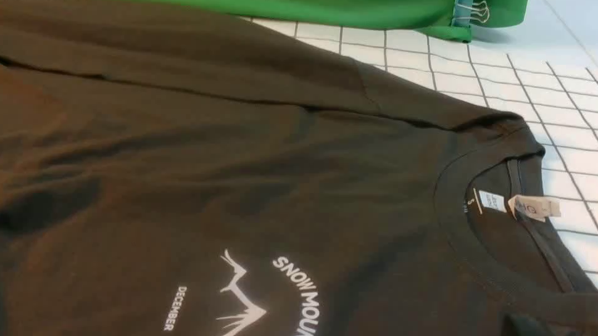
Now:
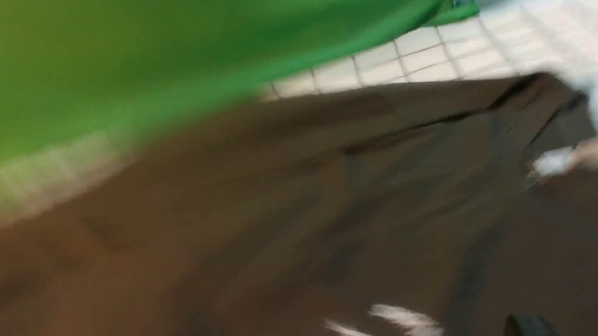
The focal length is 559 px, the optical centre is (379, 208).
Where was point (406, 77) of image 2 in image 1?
[386, 68]
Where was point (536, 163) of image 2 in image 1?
[480, 193]
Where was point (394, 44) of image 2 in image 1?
[384, 34]
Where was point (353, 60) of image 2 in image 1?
[341, 30]
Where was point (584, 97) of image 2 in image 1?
[542, 151]
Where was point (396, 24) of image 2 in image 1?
[393, 17]
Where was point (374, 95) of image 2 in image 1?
[350, 69]
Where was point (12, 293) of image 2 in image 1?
out of view
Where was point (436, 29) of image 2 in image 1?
[427, 38]
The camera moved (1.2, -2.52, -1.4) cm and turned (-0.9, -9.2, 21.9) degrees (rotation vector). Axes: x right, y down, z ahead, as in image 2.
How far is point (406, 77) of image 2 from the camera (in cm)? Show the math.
Same point in image 1: (386, 68)
Lens distortion: small
Without the rotation = (386, 68) rotated by (0.9, 9.2, -21.9) degrees = (419, 48)
Disparity in y = 48 - 77 = -29 px
Pixels from centre = 48 - 208 = -160 px
Depth = (focal length · move down - pixels from centre · move ahead) / disparity = (559 · (-2.52) - (-160) · (-1.4)) / (-29) = (-1408.68 - 224) / (-29) = -1632.68 / (-29) = 56.3 cm
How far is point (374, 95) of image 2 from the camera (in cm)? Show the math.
Same point in image 1: (350, 69)
Lens distortion: small
Without the rotation = (350, 69) rotated by (0.9, 9.2, -21.9) degrees = (386, 64)
Disparity in y = 64 - 95 = -31 px
Pixels from centre = 64 - 208 = -144 px
Depth = (focal length · move down - pixels from centre · move ahead) / disparity = (559 · (-2.52) - (-144) · (-1.4)) / (-31) = (-1408.68 - 201.6) / (-31) = -1610.28 / (-31) = 51.9 cm
